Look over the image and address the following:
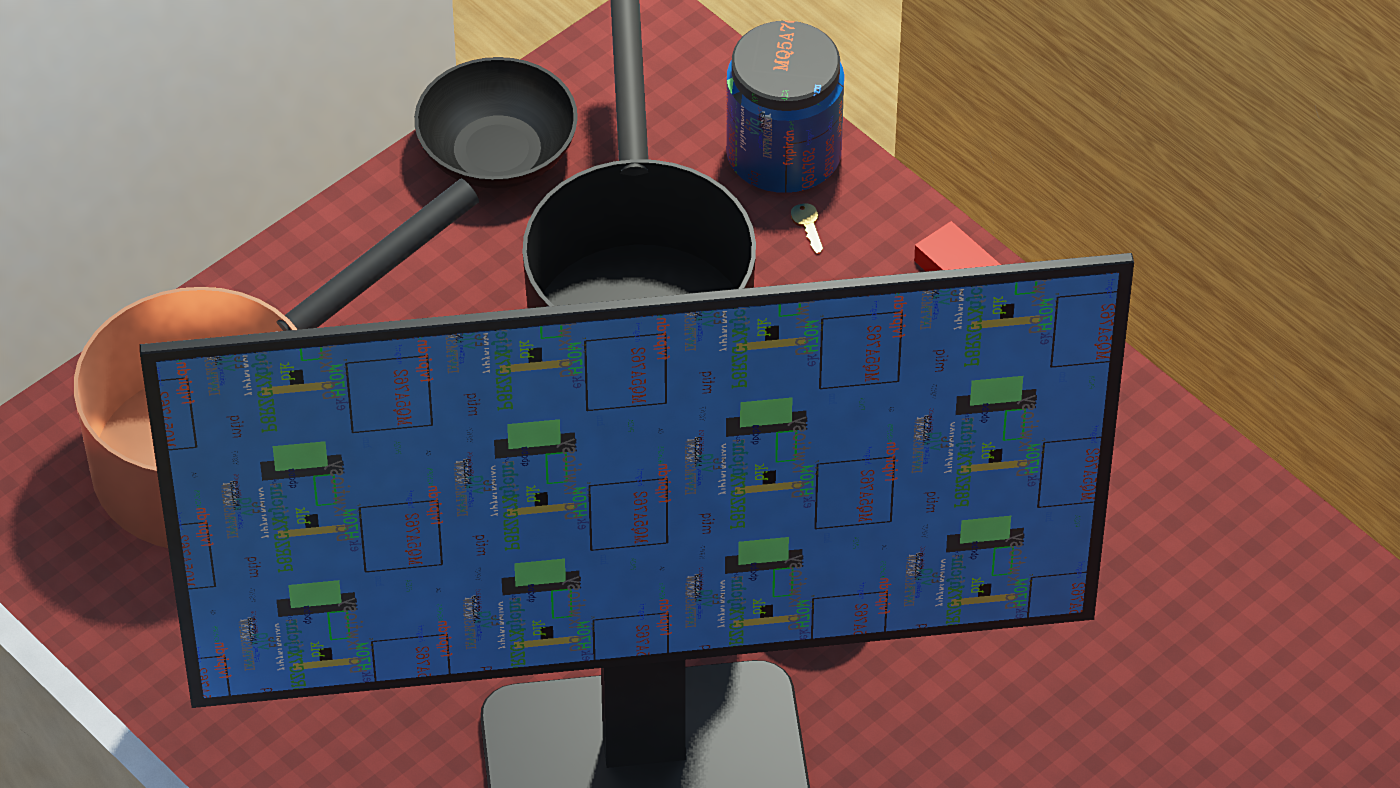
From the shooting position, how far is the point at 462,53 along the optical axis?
14.924 feet

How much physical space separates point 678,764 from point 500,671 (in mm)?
185

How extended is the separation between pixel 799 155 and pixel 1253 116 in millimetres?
419

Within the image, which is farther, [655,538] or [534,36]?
[534,36]

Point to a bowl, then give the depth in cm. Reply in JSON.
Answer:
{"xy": [496, 121], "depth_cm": 366.2}

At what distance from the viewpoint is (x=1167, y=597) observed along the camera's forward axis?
338.7 cm

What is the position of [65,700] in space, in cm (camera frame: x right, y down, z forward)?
(-41.0, 19.8, 308.2)

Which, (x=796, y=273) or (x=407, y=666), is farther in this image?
(x=796, y=273)

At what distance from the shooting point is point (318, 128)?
408.0 cm

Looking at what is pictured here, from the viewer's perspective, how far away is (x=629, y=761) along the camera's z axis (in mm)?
3282

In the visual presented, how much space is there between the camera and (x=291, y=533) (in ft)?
9.897

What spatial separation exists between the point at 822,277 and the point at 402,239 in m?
0.332

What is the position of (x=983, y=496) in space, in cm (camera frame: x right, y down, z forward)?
(18.3, 6.6, 307.4)

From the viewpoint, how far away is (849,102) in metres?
4.510

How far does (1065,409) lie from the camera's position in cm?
301.2

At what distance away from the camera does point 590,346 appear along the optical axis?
290.5 centimetres

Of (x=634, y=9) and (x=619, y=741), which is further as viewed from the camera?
(x=634, y=9)

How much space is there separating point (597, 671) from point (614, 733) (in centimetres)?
10.2
